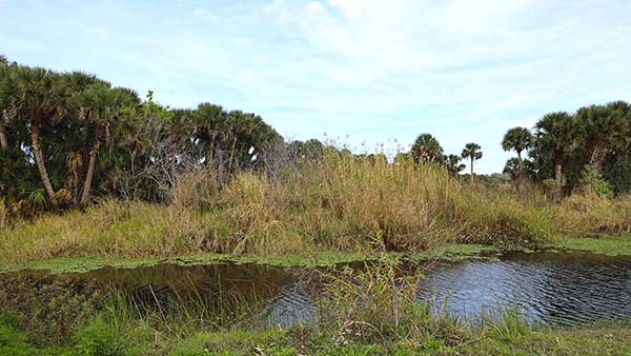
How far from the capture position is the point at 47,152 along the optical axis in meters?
15.1

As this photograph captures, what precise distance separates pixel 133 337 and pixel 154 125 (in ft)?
49.8

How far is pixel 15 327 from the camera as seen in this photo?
14.5ft

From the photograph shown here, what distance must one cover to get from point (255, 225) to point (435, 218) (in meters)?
4.52

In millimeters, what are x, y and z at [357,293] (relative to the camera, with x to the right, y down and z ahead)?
(410, 1136, 4395)

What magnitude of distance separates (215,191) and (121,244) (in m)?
2.87

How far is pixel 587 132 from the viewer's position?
74.0ft

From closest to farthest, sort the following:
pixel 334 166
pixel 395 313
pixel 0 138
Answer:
pixel 395 313
pixel 334 166
pixel 0 138

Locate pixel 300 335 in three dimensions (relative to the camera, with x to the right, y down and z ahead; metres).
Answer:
(-0.14, 1.49, 4.21)

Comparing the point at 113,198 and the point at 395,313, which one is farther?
the point at 113,198

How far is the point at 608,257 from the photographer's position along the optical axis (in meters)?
9.75

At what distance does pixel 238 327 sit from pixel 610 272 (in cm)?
714

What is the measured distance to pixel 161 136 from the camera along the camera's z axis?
65.2ft

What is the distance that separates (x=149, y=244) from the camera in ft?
33.1

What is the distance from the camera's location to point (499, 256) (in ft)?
32.6

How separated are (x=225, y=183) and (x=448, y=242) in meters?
6.21

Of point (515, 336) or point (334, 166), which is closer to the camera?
point (515, 336)

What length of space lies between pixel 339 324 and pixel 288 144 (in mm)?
20598

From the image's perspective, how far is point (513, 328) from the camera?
4.44 meters

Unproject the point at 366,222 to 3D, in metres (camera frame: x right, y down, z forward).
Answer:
(1.18, 1.03, 10.30)

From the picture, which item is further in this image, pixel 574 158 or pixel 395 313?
pixel 574 158

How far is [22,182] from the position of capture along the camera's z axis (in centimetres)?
1378

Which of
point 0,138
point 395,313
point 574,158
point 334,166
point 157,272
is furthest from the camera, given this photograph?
point 574,158
